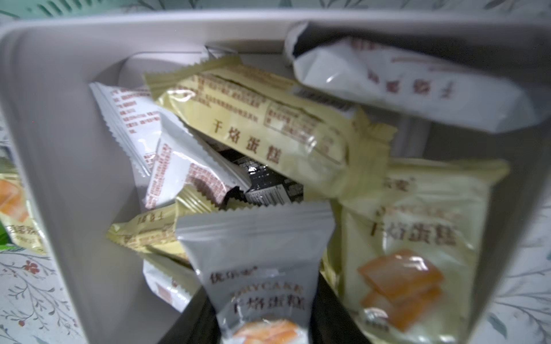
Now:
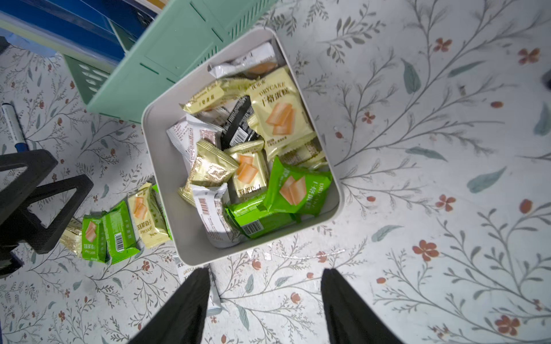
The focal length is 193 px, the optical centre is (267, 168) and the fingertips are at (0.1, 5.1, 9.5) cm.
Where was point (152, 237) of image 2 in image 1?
[40, 250]
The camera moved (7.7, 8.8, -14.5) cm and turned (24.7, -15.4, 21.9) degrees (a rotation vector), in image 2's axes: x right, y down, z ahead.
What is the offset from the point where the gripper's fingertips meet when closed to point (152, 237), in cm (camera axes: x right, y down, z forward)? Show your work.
Match in image 1: (40, 250)
Lens distortion: small
Corrected for the turn = (40, 250) rotated by (-24.7, 15.4, -21.9) degrees = (138, 429)
Disparity in y = 429 - 237 = 192 px
Pixels from centre = 429 - 168 = 261 px
Depth = (focal length * move down - pixels from centre * move ahead) / disparity = (193 * 8.8 - 261 * (-14.5)) / 192 = (1698.4 - (-3784.5)) / 192 = 5482.9 / 192 = 28.6 cm
Right of the camera ≈ -17.0 cm
Down from the camera ≈ 9.5 cm
From the fingertips = (right, down, depth) - fingertips = (-17.0, 9.5, 28.6) - (0.1, 5.1, 9.5) = (-17.1, 4.4, 19.1) cm
Would the fingertips close on that exact spot? no
